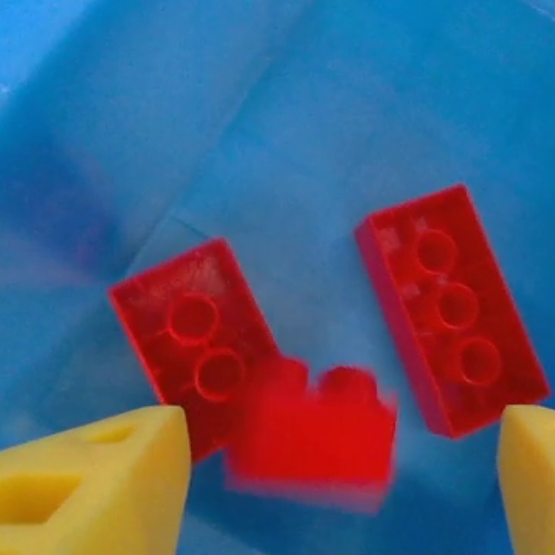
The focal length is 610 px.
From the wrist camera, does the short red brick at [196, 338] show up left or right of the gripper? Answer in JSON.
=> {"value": "left"}
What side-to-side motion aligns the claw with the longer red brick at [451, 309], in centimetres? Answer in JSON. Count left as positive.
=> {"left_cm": -3.1}
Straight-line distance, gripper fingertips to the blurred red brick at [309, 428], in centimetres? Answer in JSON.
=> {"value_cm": 4.5}
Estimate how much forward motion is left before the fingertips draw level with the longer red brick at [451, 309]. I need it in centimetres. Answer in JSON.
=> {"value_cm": 7.4}
